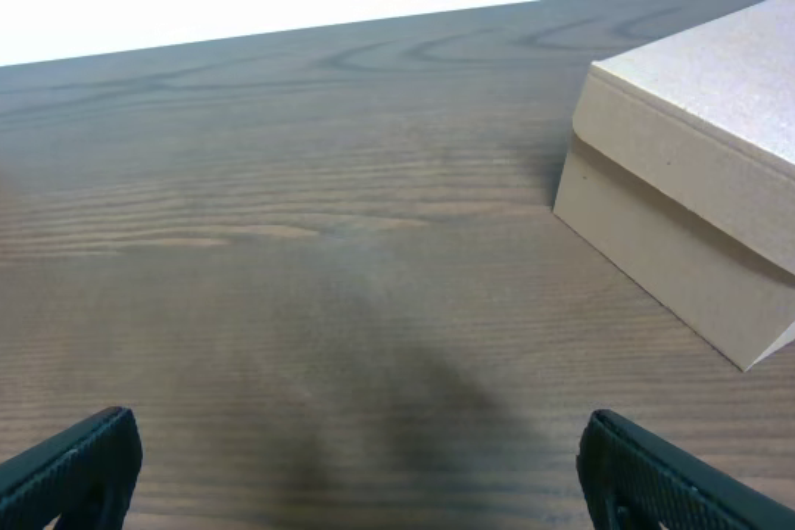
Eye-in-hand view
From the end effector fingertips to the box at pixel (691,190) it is 19.8 centimeters.
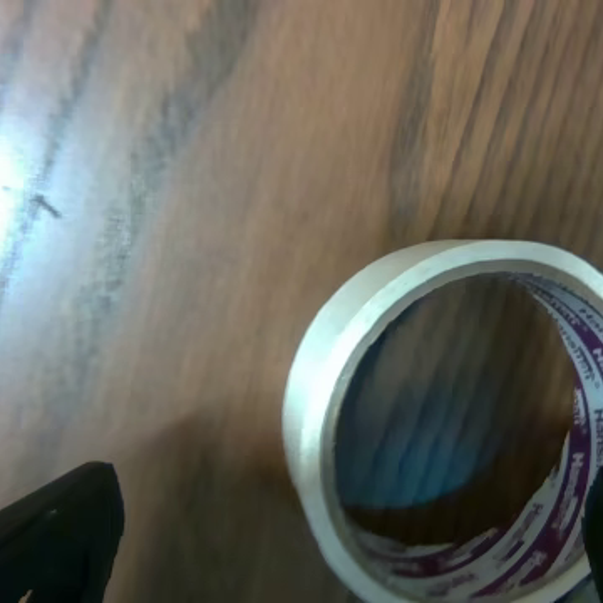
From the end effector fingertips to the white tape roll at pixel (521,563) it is 7.0 centimeters.
